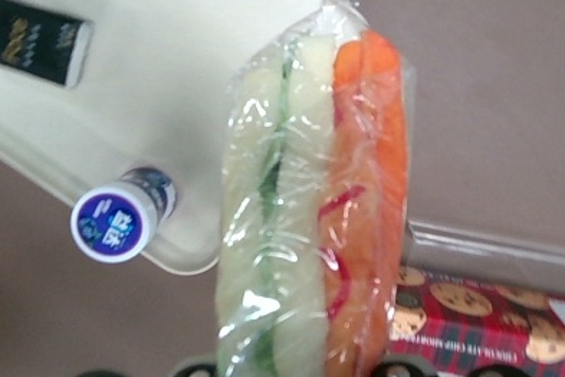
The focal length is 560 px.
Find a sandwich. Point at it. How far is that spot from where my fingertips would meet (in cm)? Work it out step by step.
Where the fingertips would meet: pixel (313, 326), depth ≈ 15.5 cm
Sandwich: pixel (311, 266), depth ≈ 10.9 cm
Forward = object depth - fingertip depth = 10.9 - 15.5 = -4.6 cm
Right of the fingertips ≈ 0.2 cm
Down from the fingertips ≈ -2.8 cm
Distance = √(forward² + right² + down²) = √((-4.6)² + 0.2² + (-2.8)²) = 5.4 cm
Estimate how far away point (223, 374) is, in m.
0.103
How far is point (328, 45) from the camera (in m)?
0.127
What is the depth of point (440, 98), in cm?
46.7
